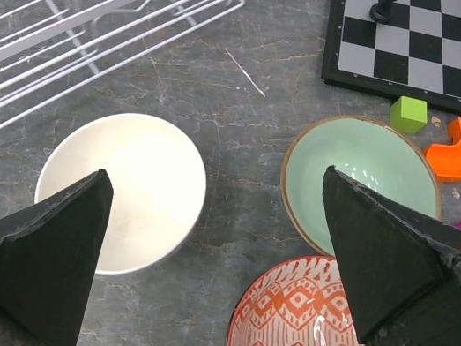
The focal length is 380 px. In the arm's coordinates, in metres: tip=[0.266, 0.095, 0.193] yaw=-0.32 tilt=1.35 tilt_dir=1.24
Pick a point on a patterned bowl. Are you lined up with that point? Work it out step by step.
Patterned bowl: pixel (291, 312)
Where the gripper would land if it went straight down: (204, 254)
Gap right in the image ≈ 0.063 m
Gap up in the image ≈ -0.044 m
Image right, in the arm's axes = (cos(yaw), sin(yaw)) = (cos(-0.32), sin(-0.32)) = (0.949, -0.315)
Image up, in the arm's axes = (-sin(yaw), cos(yaw)) = (0.315, 0.949)
Move = gap right × image right + gap up × image up = 0.063 × (0.949, -0.315) + (-0.044) × (0.315, 0.949) = (0.046, -0.062) m
Goal = tip + move = (0.266, 0.095) + (0.046, -0.062) = (0.312, 0.033) m
Distance to move = √(0.046² + (-0.062)²) = 0.077 m
Lined up (within 0.02 m)? 0.077 ≥ 0.02, so no
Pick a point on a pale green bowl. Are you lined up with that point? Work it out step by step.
Pale green bowl: pixel (350, 142)
Where the gripper would land if it went straight down: (204, 254)
Gap right in the image ≈ 0.116 m
Gap up in the image ≈ 0.080 m
Image right, in the arm's axes = (cos(yaw), sin(yaw)) = (cos(-0.32), sin(-0.32)) = (0.949, -0.315)
Image up, in the arm's axes = (-sin(yaw), cos(yaw)) = (0.315, 0.949)
Move = gap right × image right + gap up × image up = 0.116 × (0.949, -0.315) + 0.080 × (0.315, 0.949) = (0.135, 0.039) m
Goal = tip + move = (0.266, 0.095) + (0.135, 0.039) = (0.401, 0.134) m
Distance to move = √(0.135² + 0.039²) = 0.141 m
Lined up (within 0.02 m)? 0.141 ≥ 0.02, so no
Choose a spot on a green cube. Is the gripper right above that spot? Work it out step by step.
Green cube: pixel (410, 108)
Where the gripper would land if it went straight down: (204, 254)
Gap right in the image ≈ 0.192 m
Gap up in the image ≈ 0.131 m
Image right, in the arm's axes = (cos(yaw), sin(yaw)) = (cos(-0.32), sin(-0.32)) = (0.949, -0.315)
Image up, in the arm's axes = (-sin(yaw), cos(yaw)) = (0.315, 0.949)
Move = gap right × image right + gap up × image up = 0.192 × (0.949, -0.315) + 0.131 × (0.315, 0.949) = (0.223, 0.064) m
Goal = tip + move = (0.266, 0.095) + (0.223, 0.064) = (0.489, 0.159) m
Distance to move = √(0.223² + 0.064²) = 0.232 m
Lined up (within 0.02 m)? 0.232 ≥ 0.02, so no
